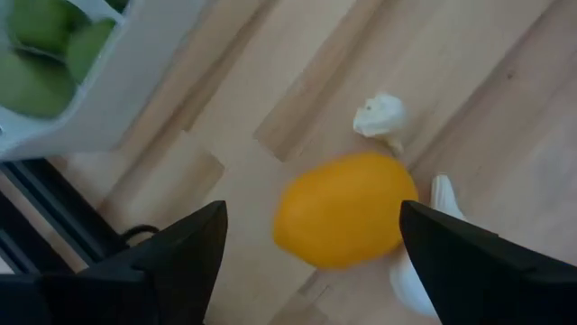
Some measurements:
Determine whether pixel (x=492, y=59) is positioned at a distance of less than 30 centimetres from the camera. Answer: yes
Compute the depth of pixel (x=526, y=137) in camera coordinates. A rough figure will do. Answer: 0.17 metres
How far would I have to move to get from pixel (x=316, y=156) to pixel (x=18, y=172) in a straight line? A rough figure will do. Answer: 0.23 metres
